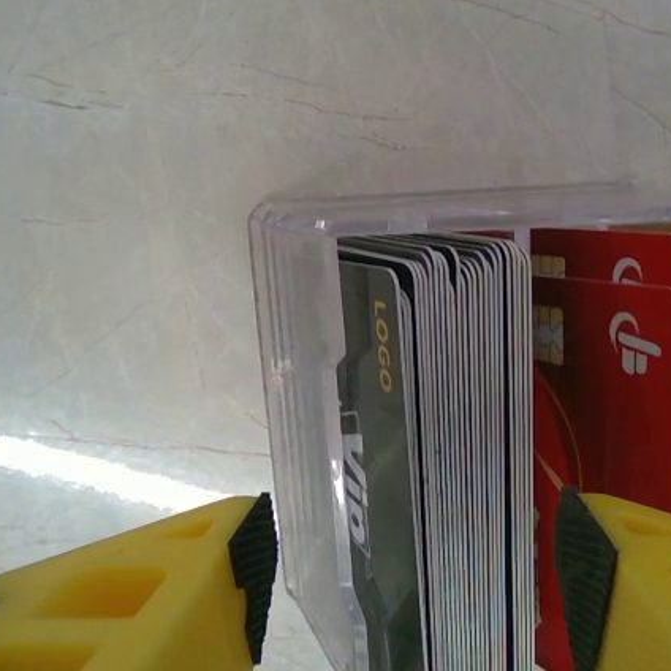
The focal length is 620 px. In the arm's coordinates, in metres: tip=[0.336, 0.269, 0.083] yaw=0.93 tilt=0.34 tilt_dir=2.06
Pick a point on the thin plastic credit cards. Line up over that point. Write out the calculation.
Thin plastic credit cards: at (445, 432)
Where the gripper would land: (406, 499)
Gap right in the image ≈ 0.006 m
Gap up in the image ≈ 0.011 m
Image right, in the arm's axes = (cos(yaw), sin(yaw)) = (cos(0.93), sin(0.93)) = (0.598, 0.802)
Image up, in the arm's axes = (-sin(yaw), cos(yaw)) = (-0.802, 0.598)
Move = gap right × image right + gap up × image up = 0.006 × (0.598, 0.802) + 0.011 × (-0.802, 0.598) = (-0.005, 0.011) m
Target = tip + move = (0.336, 0.269) + (-0.005, 0.011) = (0.331, 0.280) m
Distance to move = √((-0.005)² + 0.011²) = 0.012 m
Lined up already (within 0.02 m)? 0.012 < 0.02, so yes
